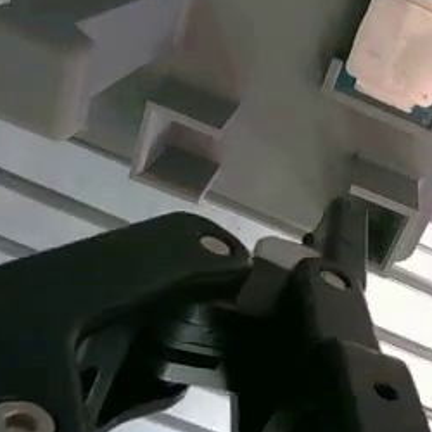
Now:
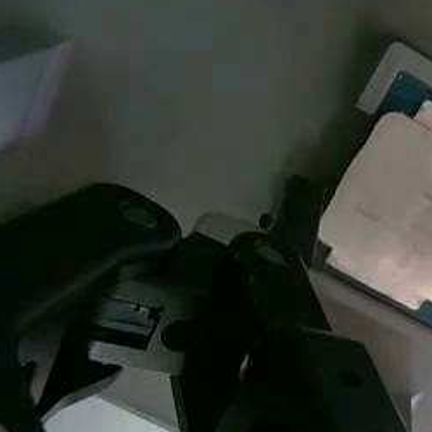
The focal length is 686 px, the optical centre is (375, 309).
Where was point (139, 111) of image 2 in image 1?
[236, 12]
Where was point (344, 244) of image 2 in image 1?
[362, 75]
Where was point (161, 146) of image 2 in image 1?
[251, 32]
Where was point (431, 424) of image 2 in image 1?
out of view
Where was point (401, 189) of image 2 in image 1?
[390, 36]
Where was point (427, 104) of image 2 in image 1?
out of view
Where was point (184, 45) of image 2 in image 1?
out of view
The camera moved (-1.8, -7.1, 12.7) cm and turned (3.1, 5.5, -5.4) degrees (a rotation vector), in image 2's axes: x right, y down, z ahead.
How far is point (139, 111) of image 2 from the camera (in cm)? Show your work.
Same point in image 1: (236, 12)
Lens distortion: small
Corrected for the turn = (236, 12) rotated by (-3.1, -5.5, 5.4) degrees = (197, 34)
Disparity in y = 34 - 111 = -77 px
Pixels from centre = 34 - 309 = -275 px
Depth = (focal length * move down - pixels from centre * move ahead) / disparity = (686 * (-7.1) - (-275) * 12.7) / (-77) = (-4870.6 - (-3492.5)) / (-77) = -1378.1 / (-77) = 17.9 cm
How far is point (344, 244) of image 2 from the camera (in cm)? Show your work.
Same point in image 1: (362, 75)
Lens distortion: small
Corrected for the turn = (362, 75) rotated by (-3.1, -5.5, 5.4) degrees = (317, 111)
Disparity in y = 111 - 244 = -133 px
Pixels from centre = 111 - 309 = -198 px
Depth = (focal length * move down - pixels from centre * move ahead) / disparity = (686 * (-7.1) - (-198) * 12.7) / (-133) = (-4870.6 - (-2514.6)) / (-133) = -2356 / (-133) = 17.7 cm
